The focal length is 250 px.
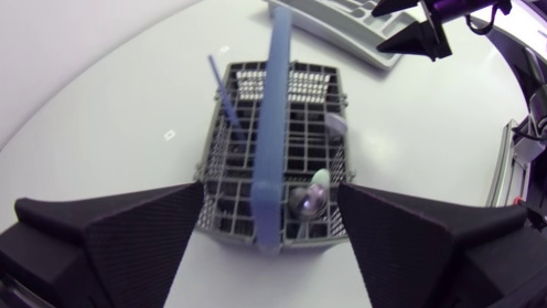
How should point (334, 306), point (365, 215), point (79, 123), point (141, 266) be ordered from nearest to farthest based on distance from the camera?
point (141, 266) < point (365, 215) < point (334, 306) < point (79, 123)

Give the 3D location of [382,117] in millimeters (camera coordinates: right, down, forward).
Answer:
(194, -61, 414)

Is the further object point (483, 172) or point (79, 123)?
point (79, 123)

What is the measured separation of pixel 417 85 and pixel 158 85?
0.54 meters

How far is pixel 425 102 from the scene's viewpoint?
431mm

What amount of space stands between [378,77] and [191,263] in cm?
47.0

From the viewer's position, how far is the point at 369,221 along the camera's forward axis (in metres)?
0.08

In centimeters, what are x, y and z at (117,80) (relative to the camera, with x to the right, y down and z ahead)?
(-35.9, -15.9, 47.4)

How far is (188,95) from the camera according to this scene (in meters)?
0.44

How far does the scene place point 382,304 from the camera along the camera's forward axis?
69mm

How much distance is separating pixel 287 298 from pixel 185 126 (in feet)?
1.03

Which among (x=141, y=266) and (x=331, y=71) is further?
(x=331, y=71)

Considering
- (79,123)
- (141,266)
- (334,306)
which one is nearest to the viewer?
(141,266)

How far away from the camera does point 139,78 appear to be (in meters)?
0.47

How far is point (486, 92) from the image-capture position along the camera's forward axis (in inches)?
17.69

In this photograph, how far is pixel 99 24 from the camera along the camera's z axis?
462mm

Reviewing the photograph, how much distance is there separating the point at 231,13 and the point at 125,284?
0.68m

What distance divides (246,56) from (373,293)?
19.57 inches

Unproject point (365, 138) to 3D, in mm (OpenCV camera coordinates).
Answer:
(152, -23, 394)

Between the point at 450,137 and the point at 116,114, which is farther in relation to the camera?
the point at 116,114

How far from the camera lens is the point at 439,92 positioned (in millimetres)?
444

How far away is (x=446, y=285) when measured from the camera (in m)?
0.04

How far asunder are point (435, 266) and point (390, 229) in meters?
0.02
